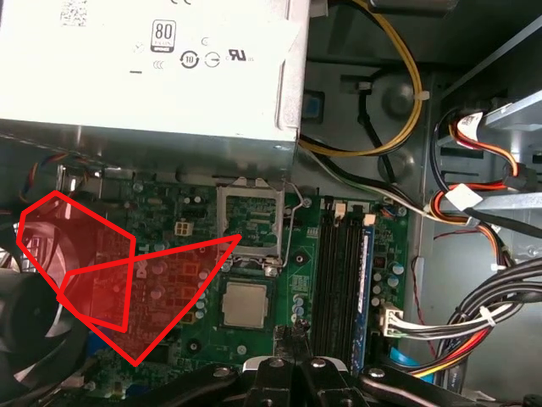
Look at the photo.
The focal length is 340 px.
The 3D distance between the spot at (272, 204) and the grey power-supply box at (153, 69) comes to 15 cm.
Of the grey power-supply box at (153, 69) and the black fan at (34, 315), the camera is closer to the grey power-supply box.
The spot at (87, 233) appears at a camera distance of 20 cm.
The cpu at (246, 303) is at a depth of 25 cm.
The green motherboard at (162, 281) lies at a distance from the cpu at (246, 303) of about 7 cm.
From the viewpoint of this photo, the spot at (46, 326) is 17 cm away.
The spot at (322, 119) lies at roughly 27 cm from the camera.
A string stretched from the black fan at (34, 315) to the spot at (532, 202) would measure 24 cm.
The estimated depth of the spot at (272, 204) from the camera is 26 cm.
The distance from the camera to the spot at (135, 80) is 12 cm.
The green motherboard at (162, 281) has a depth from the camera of 26 cm.
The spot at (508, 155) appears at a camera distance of 18 cm.
